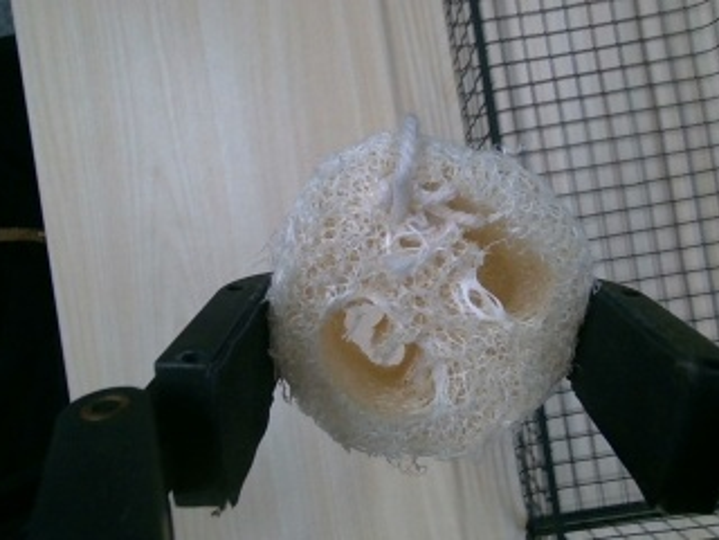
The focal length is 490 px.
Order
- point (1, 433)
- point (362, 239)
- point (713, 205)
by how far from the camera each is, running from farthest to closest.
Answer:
point (1, 433)
point (713, 205)
point (362, 239)

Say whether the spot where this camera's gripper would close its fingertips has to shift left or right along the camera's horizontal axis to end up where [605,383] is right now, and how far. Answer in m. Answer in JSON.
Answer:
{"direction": "right", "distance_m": 0.029}

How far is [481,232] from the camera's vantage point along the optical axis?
0.247ft

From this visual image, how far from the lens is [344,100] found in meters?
0.275

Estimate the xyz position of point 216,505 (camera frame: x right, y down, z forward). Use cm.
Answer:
(-2.1, 3.5, 7.3)

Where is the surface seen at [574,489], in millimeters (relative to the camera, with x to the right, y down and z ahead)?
(117, 119, 260)

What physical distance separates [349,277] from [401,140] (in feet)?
0.074

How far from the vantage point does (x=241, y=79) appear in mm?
279

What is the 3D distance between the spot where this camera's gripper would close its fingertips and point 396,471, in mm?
186

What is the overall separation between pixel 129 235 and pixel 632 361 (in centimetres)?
27.1

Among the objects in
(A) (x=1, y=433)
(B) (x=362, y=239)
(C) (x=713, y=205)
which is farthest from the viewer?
(A) (x=1, y=433)

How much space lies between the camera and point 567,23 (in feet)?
0.876

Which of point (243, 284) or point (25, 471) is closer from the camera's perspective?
point (243, 284)

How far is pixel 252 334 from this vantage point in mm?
81

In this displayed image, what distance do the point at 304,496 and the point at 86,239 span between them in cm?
18.9

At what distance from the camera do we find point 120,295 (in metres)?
0.278

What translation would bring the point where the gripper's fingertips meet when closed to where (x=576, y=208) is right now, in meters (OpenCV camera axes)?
(0.107, -0.043, 0.152)

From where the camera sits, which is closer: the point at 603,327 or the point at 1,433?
the point at 603,327

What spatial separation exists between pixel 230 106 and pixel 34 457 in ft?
1.011

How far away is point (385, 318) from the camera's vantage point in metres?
0.079

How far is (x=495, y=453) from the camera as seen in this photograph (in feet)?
0.864

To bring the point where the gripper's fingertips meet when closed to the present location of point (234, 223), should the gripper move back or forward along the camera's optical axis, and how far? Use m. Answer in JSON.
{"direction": "forward", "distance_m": 0.165}

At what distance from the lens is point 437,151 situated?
0.075 metres

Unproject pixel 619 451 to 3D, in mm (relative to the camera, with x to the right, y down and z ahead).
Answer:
(42, 29, 78)

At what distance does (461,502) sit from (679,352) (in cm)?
23.0

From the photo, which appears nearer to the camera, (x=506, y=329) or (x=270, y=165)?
(x=506, y=329)

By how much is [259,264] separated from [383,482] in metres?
0.139
